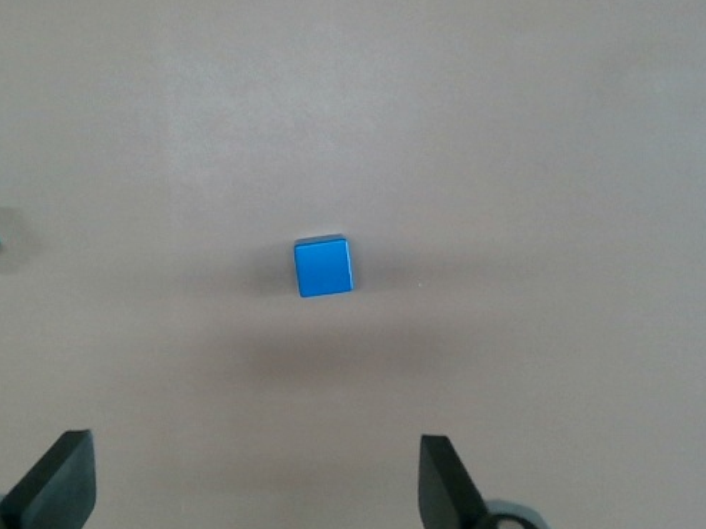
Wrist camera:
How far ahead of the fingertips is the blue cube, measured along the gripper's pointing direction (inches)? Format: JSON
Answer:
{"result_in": 13.7}
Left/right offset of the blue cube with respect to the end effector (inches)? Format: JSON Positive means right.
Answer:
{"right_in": 1.5}
